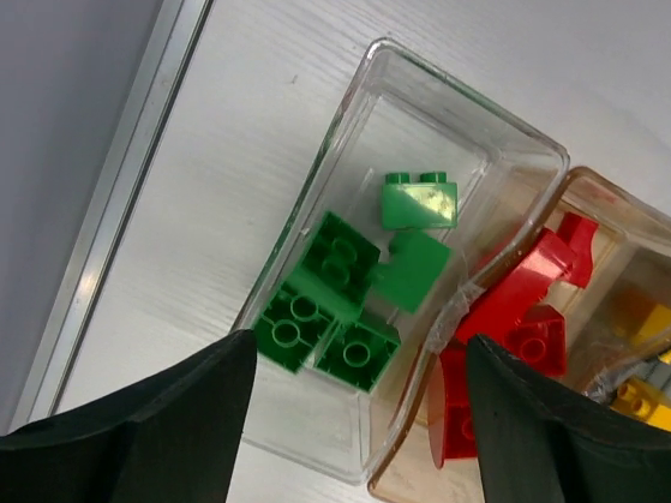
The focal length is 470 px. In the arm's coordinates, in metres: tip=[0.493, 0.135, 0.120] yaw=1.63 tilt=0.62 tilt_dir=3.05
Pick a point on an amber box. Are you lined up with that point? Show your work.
Amber box: pixel (667, 239)
Spot straight below the gripper: (348, 293)
Offset right in the picture ~ 0.129 m
Offset up in the picture ~ 0.025 m
Picture right, in the arm's axes = (cos(yaw), sin(yaw)) = (cos(1.63), sin(1.63)) = (-0.059, 0.998)
Picture up, in the arm's axes = (-sin(yaw), cos(yaw)) = (-0.998, -0.059)
Move = offset right * picture right + offset up * picture up = 0.129 * (-0.059, 0.998) + 0.025 * (-0.998, -0.059) = (-0.033, 0.127) m
Target = tip + move = (0.493, 0.135) + (-0.033, 0.127) = (0.460, 0.262) m
Distance to move = sqrt((-0.033)**2 + 0.127**2) = 0.131 m
Lined up (within 0.02 m)? 0.131 >= 0.02, so no
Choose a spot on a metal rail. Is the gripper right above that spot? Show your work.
Metal rail: pixel (117, 209)
Spot straight below the gripper: (348, 293)
Offset right in the picture ~ -0.110 m
Offset up in the picture ~ 0.033 m
Picture right, in the arm's axes = (cos(yaw), sin(yaw)) = (cos(1.63), sin(1.63)) = (-0.059, 0.998)
Picture up, in the arm's axes = (-sin(yaw), cos(yaw)) = (-0.998, -0.059)
Move = offset right * picture right + offset up * picture up = -0.110 * (-0.059, 0.998) + 0.033 * (-0.998, -0.059) = (-0.026, -0.112) m
Target = tip + move = (0.493, 0.135) + (-0.026, -0.112) = (0.467, 0.023) m
Distance to move = sqrt((-0.026)**2 + (-0.112)**2) = 0.115 m
Lined up (within 0.02 m)? 0.115 >= 0.02, so no
